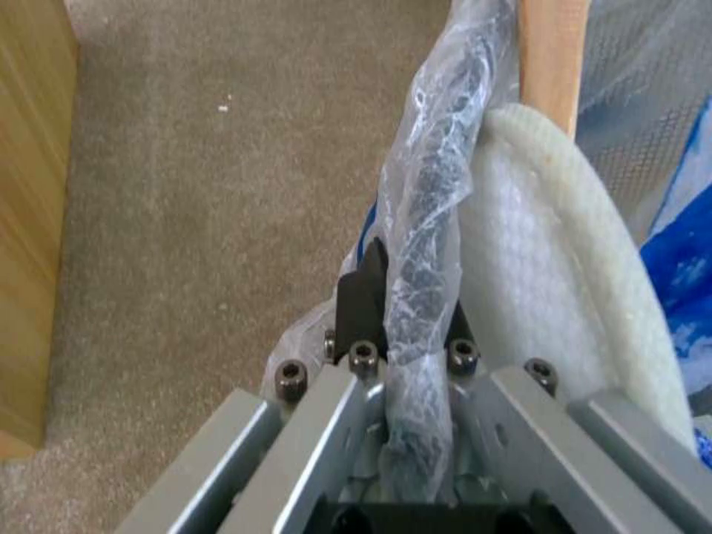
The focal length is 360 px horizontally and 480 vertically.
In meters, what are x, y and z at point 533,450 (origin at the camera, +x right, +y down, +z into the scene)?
(0.036, 0.028, 0.074)

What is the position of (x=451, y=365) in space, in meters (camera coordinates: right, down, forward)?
(0.026, 0.020, 0.101)

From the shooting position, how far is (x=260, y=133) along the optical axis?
0.462 metres

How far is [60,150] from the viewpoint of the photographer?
0.372 meters

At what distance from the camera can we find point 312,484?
0.226 ft

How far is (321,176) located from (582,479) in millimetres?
412

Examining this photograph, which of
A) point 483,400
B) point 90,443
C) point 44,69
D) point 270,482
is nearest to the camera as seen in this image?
point 270,482

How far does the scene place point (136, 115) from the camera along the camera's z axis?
1.423 ft

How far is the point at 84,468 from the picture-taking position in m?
0.281

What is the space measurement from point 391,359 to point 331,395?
0.070 feet

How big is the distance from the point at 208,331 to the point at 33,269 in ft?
0.463

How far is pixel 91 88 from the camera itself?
43.5 cm

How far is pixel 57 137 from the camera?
37.0 centimetres

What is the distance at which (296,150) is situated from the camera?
462mm

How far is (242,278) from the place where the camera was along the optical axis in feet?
1.230

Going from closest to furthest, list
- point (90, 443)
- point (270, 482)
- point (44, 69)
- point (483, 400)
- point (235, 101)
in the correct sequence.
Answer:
1. point (270, 482)
2. point (483, 400)
3. point (90, 443)
4. point (44, 69)
5. point (235, 101)

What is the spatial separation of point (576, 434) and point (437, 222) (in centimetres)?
5.2

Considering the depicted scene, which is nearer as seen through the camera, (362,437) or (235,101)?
(362,437)

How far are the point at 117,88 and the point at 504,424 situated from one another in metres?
0.525

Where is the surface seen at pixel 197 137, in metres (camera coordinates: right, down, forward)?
(-0.192, -0.120, 0.439)

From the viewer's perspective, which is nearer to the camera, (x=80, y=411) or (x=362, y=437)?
(x=362, y=437)

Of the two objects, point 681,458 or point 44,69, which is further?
point 44,69

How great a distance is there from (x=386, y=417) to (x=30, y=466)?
1.060ft
